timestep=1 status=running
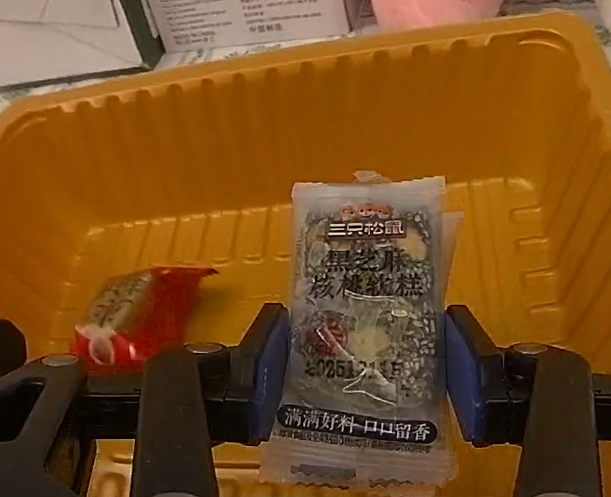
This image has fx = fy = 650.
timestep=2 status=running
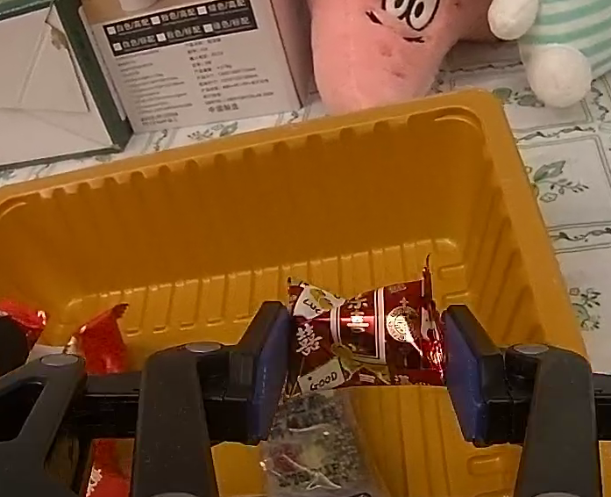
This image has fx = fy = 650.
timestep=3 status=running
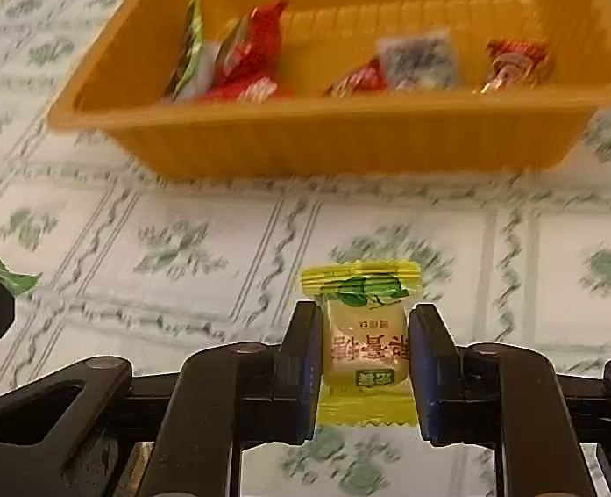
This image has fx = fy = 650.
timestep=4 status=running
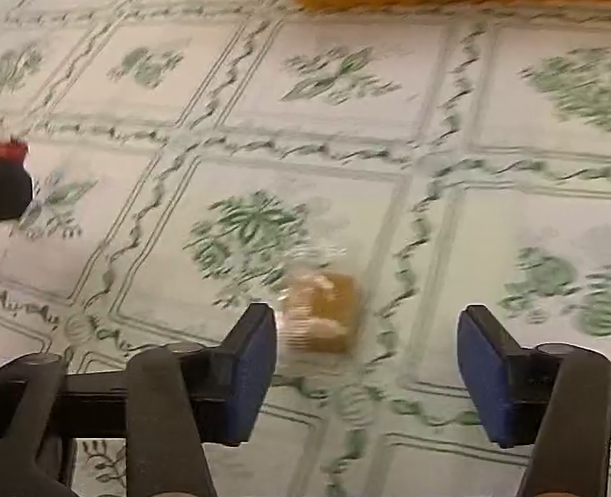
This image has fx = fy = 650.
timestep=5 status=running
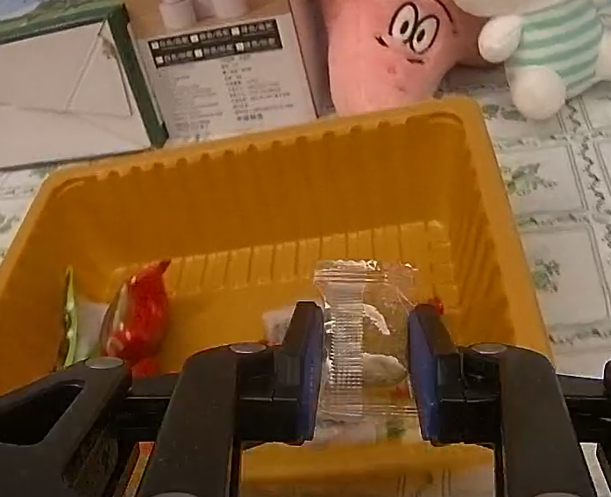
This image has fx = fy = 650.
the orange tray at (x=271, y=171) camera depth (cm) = 37.5
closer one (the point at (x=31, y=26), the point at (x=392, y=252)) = point at (x=392, y=252)
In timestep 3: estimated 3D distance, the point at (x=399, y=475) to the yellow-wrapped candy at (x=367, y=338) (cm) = 9.6
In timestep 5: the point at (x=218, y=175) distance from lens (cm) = 38.0
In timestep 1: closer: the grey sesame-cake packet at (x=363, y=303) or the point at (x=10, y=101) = grey sesame-cake packet at (x=363, y=303)
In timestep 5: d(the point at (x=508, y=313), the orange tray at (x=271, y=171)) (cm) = 17.6
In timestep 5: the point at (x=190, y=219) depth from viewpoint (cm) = 39.8
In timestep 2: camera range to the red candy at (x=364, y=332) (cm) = 13.9
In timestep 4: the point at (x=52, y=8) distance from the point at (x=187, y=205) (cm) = 22.2
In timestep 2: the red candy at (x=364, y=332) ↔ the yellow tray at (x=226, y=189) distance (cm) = 18.3
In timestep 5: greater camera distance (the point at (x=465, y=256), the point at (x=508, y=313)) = point at (x=465, y=256)
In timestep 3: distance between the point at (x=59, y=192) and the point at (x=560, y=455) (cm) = 34.2
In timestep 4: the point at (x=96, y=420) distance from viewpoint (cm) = 8.8
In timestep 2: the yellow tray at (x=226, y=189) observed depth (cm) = 30.9
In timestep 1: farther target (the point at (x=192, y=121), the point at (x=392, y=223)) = point at (x=192, y=121)
